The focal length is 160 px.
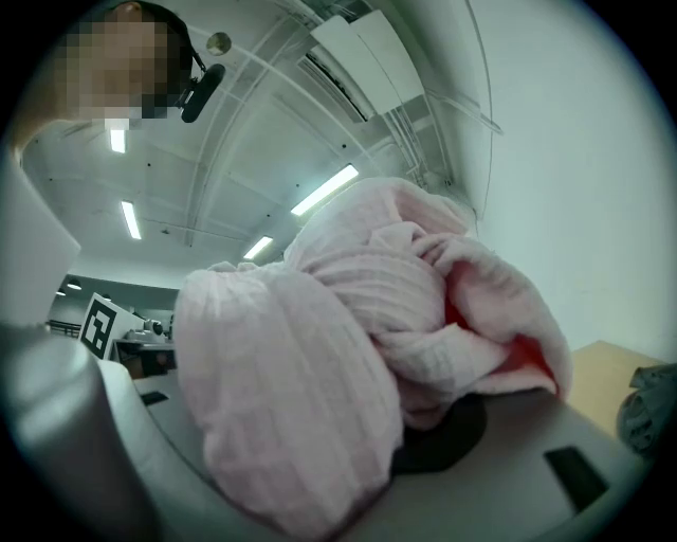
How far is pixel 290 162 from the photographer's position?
2166mm

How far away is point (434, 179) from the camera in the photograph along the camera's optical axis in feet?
7.65

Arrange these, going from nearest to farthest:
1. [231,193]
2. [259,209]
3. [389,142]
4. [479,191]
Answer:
[479,191]
[389,142]
[231,193]
[259,209]

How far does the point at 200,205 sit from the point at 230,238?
1302mm

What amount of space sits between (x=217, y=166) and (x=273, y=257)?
3425 millimetres

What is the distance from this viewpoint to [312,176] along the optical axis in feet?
8.13

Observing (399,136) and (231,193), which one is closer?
(399,136)

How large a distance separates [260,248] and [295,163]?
1993mm

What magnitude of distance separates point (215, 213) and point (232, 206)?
464 mm

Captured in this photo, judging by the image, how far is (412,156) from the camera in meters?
1.90

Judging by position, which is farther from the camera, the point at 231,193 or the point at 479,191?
the point at 231,193

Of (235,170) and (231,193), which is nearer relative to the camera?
(235,170)

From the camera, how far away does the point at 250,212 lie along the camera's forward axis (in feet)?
9.99

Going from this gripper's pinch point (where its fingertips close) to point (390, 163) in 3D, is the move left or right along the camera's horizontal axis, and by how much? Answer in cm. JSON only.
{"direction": "right", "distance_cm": 79.6}

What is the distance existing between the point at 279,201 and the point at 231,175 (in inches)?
40.92

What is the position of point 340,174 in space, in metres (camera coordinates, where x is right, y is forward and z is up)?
(-0.014, 1.849, 1.259)

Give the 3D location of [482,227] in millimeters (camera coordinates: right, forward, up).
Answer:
(2131, 1891, 688)

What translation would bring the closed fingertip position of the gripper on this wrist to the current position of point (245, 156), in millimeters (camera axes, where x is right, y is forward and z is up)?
(-1425, 1770, 1807)

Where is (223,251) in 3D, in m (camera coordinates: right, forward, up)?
(-3.319, 3.906, 0.604)

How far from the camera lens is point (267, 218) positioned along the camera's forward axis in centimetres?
335.1

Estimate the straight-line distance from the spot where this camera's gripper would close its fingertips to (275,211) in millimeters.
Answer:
3636

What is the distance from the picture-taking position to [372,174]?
2.36 m

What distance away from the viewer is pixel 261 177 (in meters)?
2.32

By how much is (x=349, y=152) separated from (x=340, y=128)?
392mm

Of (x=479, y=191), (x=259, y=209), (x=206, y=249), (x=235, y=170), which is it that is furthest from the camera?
(x=206, y=249)

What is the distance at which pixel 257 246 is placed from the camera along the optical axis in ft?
10.67
